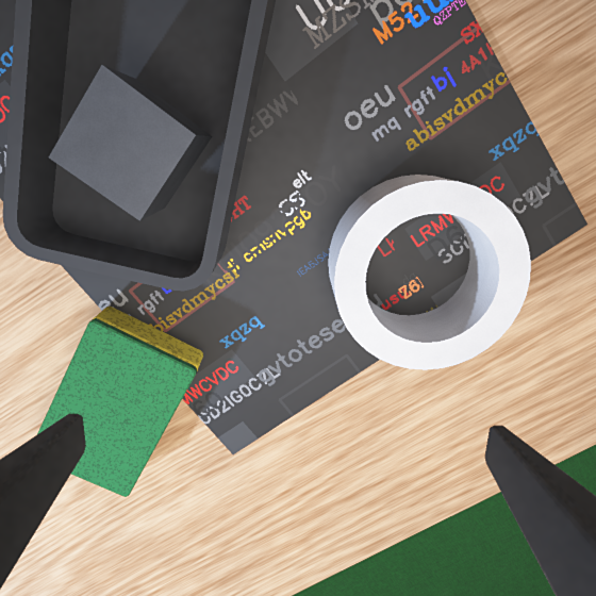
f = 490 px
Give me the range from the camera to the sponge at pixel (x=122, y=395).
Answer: That's 31.4 centimetres.
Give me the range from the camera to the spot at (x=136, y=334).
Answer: That's 31.1 centimetres.
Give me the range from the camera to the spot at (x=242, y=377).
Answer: That's 34.5 centimetres.
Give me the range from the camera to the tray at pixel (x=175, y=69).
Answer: That's 28.2 centimetres.
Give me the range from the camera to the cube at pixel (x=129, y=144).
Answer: That's 24.3 centimetres.
